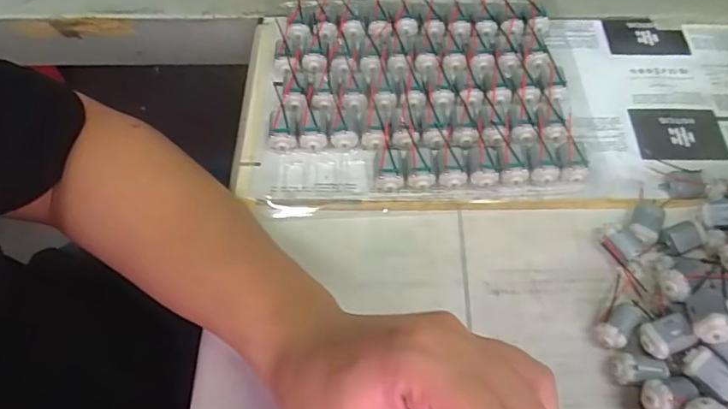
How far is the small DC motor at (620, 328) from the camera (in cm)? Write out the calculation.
Opposite edges: (638, 307), (602, 345)
Actual size ≈ 3.2 cm
Size in pixels = √((638 − 602)² + (345 − 307)²) = 52 px
Focal length ≈ 500 px
Distance = focal length × actual size ÷ size in pixels = 500 × 3.2 ÷ 52 = 30.8 cm
